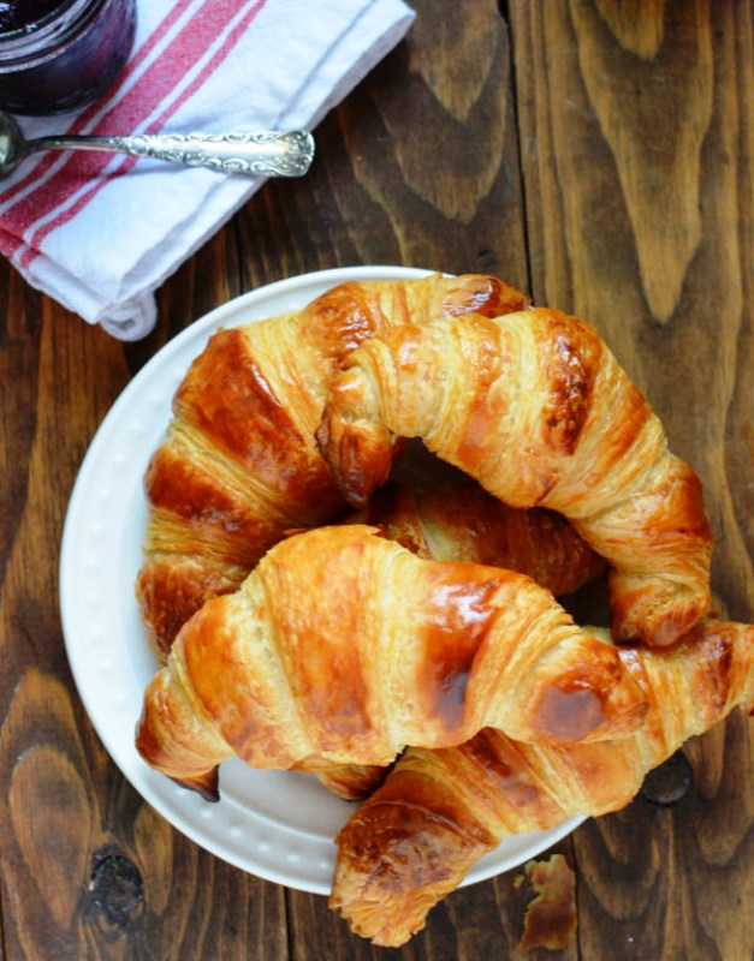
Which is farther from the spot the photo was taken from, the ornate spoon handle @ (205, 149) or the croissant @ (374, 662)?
ornate spoon handle
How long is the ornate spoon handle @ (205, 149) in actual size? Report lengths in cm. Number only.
9.9
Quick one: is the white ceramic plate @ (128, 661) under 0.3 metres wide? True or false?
True
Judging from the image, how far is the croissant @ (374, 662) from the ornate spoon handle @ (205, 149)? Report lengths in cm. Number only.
20.3
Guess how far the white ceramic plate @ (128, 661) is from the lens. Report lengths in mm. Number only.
664
